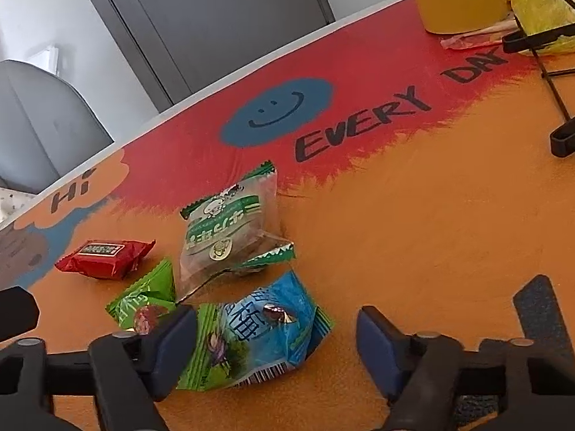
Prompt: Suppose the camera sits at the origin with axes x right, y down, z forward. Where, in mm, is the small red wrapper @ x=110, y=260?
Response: -94, 29, 238

